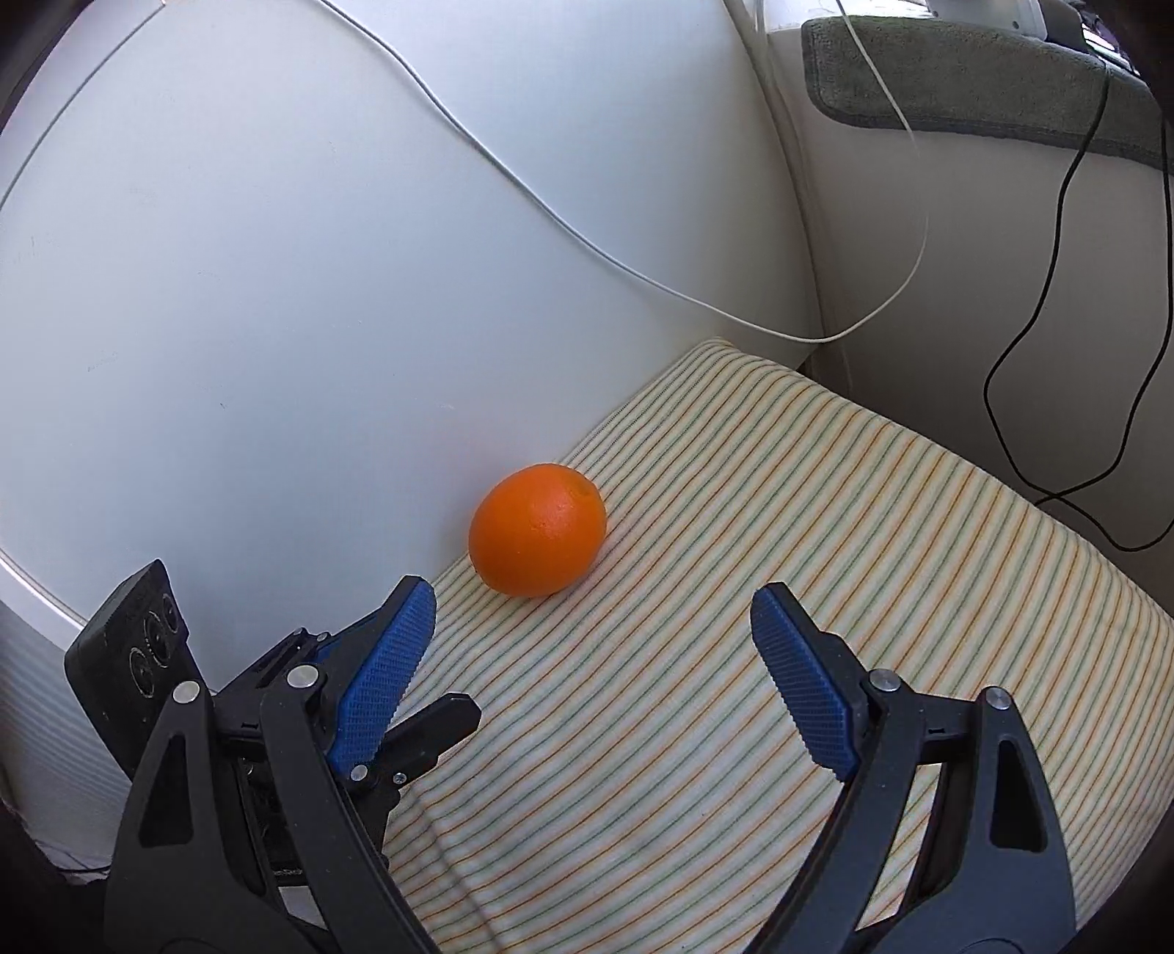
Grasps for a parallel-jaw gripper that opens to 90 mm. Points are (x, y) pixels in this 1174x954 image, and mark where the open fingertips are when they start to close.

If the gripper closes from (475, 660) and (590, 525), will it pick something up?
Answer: No

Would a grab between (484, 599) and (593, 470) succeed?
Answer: Yes

